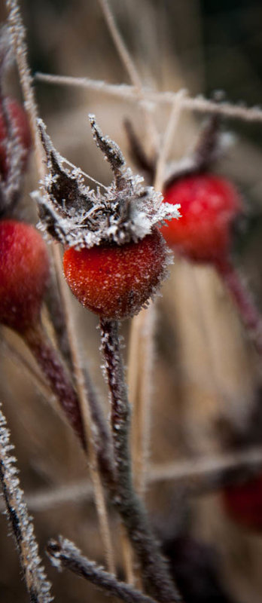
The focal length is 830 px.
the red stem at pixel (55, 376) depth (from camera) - 11.8 centimeters
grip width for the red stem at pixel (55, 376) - 0.3 centimeters
